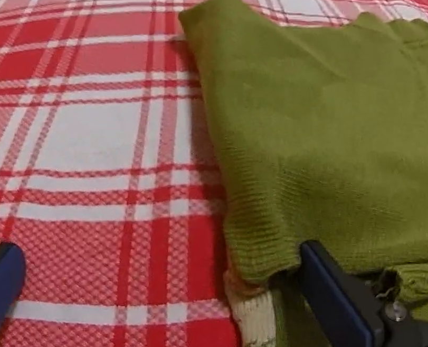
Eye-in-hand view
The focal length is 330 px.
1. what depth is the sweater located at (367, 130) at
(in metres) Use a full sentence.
From where the picture was taken, the sweater located at (367, 130) is about 0.151 m away.
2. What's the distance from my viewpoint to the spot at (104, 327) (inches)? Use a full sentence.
Seen from the camera, the spot at (104, 327) lies at a depth of 3.7 in.
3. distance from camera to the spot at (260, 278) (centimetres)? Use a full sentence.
The spot at (260, 278) lies at roughly 10.0 cm from the camera.
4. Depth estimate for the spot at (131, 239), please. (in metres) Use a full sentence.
From the lens, the spot at (131, 239) is about 0.115 m away.
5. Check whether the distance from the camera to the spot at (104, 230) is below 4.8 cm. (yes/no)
No.
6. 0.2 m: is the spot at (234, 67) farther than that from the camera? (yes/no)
No.
